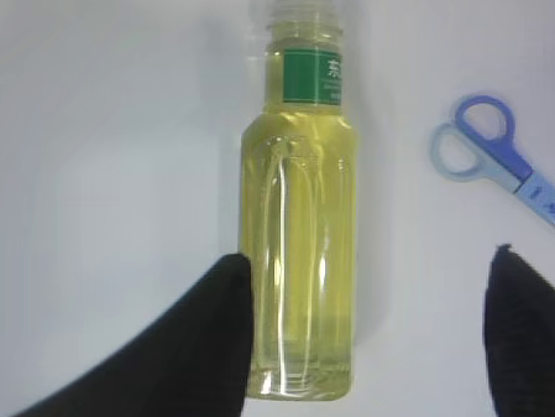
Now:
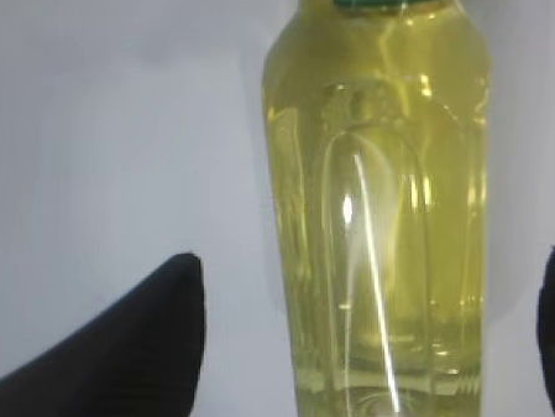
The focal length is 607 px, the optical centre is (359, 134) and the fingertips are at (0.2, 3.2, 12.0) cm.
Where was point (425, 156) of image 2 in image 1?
[325, 179]
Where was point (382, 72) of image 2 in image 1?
[305, 133]
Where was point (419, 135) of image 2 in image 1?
[322, 166]
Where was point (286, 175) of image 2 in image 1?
[250, 183]
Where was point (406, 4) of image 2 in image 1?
[317, 104]
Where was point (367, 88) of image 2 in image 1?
[297, 139]
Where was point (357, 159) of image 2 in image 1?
[290, 171]
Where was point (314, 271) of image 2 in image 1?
[261, 229]
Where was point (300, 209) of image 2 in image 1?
[256, 198]
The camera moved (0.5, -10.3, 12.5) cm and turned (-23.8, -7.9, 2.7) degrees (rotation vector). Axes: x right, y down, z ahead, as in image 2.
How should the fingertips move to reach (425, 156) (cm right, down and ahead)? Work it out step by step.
Match in image 1: (325, 179)
Lens distortion: small
Without the rotation = (325, 179) rotated by (23.8, 7.9, -2.7) degrees = (407, -83)
Shift in y = -83 - 156 = -239 px
Pixels from centre = -83 - 134 = -217 px
Depth = (focal length * move down - pixels from centre * move ahead) / shift = (607 * (-10.3) - (-217) * 12.5) / (-239) = (-6252.1 - (-2712.5)) / (-239) = -3539.6 / (-239) = 14.8 cm
Right of the camera = (x - centre x) * depth / focal length = (425 - 359) * 14.8 / 607 = 1.6 cm
Down from the camera = (y - centre y) * depth / focal length = (156 - 134) * 14.8 / 607 = 0.5 cm
From the fingertips = (right, down, depth) - fingertips = (1.6, 0.5, 14.8) - (0.2, 3.2, 12.0) = (1.4, -2.7, 2.8) cm
If I closed now, would that point be between the fingertips? no
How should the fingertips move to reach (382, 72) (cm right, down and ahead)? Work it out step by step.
Match in image 1: (305, 133)
Lens distortion: small
Without the rotation = (305, 133) rotated by (23.8, 7.9, -2.7) degrees = (383, -134)
Shift in y = -134 - 72 = -206 px
Pixels from centre = -134 - 134 = -268 px
Depth = (focal length * move down - pixels from centre * move ahead) / shift = (607 * (-10.3) - (-268) * 12.5) / (-206) = (-6252.1 - (-3350)) / (-206) = -2902.1 / (-206) = 14.1 cm
Right of the camera = (x - centre x) * depth / focal length = (382 - 359) * 14.1 / 607 = 0.5 cm
Down from the camera = (y - centre y) * depth / focal length = (72 - 134) * 14.1 / 607 = -1.4 cm
From the fingertips = (right, down, depth) - fingertips = (0.5, -1.4, 14.1) - (0.2, 3.2, 12.0) = (0.3, -4.6, 2.1) cm
If I closed now, would that point be between the fingertips? no
